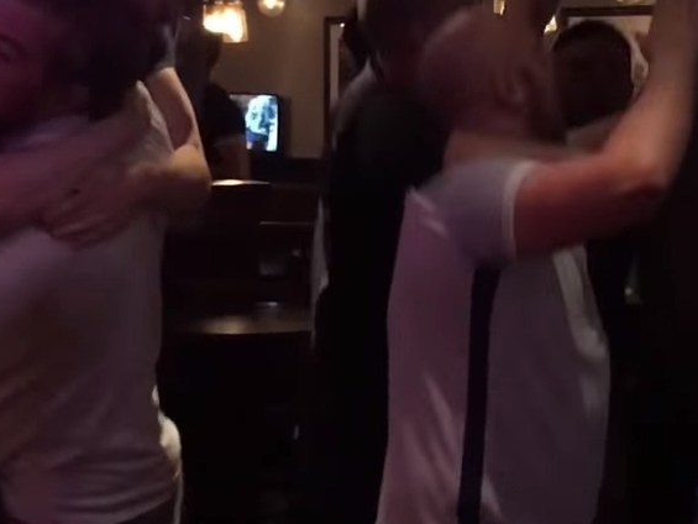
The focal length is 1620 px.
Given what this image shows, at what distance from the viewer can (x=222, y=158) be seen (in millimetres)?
5192

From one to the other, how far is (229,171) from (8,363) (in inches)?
142

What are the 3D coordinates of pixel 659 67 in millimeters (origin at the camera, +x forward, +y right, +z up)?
(1564, 303, 190)

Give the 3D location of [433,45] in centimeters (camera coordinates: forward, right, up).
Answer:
(167, 9, 22)

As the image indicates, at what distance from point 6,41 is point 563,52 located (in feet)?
5.09

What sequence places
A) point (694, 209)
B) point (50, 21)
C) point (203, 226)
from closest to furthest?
point (50, 21) < point (694, 209) < point (203, 226)

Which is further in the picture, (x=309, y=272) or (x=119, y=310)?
(x=309, y=272)

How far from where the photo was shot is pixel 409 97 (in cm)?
183

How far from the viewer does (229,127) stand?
531 cm

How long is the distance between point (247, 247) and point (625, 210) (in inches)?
80.4

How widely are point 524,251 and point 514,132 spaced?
6.4 inches

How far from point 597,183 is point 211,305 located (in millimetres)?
2002

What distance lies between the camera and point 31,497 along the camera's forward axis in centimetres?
162

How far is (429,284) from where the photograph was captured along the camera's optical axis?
1.59 meters

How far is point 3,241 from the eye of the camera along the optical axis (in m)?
1.45

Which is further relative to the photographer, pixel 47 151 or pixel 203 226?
pixel 203 226

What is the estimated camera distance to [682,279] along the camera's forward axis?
256 cm

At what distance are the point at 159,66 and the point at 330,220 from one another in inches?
12.4

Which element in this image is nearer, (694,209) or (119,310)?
(119,310)

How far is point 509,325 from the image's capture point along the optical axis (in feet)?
5.05

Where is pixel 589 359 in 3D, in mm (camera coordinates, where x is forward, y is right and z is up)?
(1597, 239, -96)

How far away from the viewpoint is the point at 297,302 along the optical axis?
3797mm

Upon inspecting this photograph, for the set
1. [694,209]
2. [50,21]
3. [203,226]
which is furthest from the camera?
[203,226]
